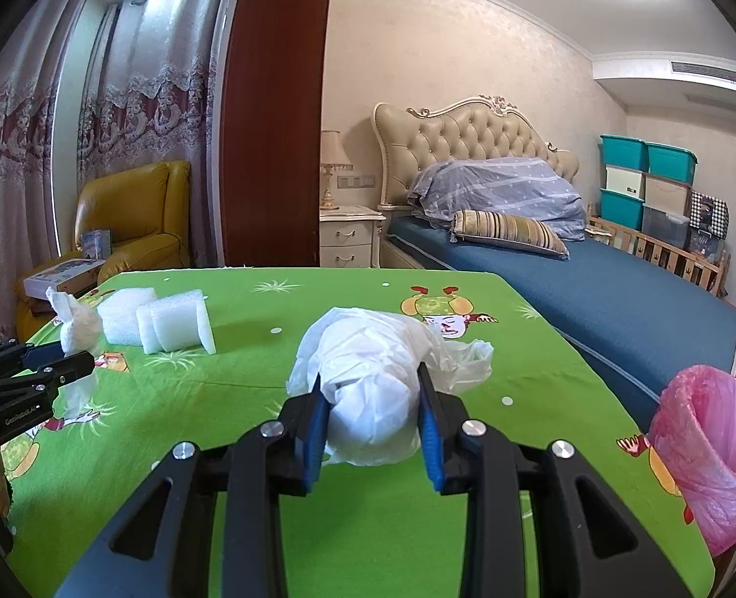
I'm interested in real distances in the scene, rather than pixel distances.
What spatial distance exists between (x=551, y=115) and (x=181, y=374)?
3.21 metres

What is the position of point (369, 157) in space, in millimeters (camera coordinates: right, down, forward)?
(5, -955, 1876)

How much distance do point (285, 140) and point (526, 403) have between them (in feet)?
2.53

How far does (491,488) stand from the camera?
5.2cm

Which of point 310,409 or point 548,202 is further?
point 548,202

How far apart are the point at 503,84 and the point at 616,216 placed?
1834 mm

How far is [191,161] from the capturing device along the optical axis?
1433 millimetres

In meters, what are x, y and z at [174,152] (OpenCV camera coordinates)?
(-1.194, -0.896, 1.403)

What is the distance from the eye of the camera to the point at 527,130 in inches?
77.21

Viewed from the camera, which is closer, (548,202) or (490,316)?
(490,316)

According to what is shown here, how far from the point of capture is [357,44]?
1.53 meters

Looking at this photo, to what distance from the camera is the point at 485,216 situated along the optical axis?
128.3cm

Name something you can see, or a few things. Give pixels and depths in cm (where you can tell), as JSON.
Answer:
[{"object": "bed", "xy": [594, 281], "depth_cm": 90.4}, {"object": "pink bag", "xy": [710, 456]}, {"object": "crumpled white plastic bag", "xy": [375, 373], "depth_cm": 9.4}, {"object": "yellow armchair", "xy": [132, 222], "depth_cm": 122.1}, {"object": "nightstand", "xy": [351, 237], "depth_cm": 169.0}]

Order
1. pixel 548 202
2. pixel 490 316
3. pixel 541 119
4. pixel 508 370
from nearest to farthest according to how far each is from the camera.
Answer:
pixel 508 370 < pixel 490 316 < pixel 548 202 < pixel 541 119

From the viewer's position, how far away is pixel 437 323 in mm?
352

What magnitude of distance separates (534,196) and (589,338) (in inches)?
51.35

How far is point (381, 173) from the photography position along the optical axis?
6.359ft

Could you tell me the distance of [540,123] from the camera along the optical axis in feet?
6.79
